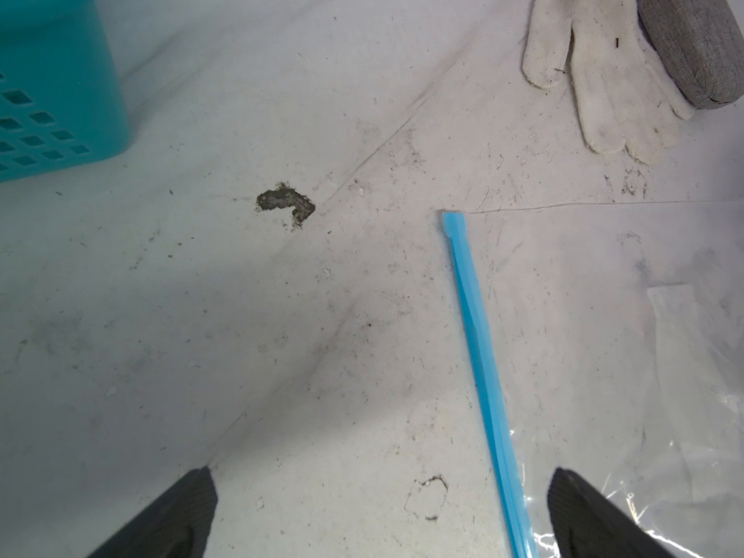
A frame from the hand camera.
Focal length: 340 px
In the photo, the teal basket near column 15, row 93 is found to the left of the gripper.
Projected onto the approach axis, the distance from the fingertips to the teal basket near column 15, row 93 comes to 3.1 inches.
Aligning the fingers with the teal basket near column 15, row 93, as seen in the wrist camera, takes a vertical move of 3.7 inches up.
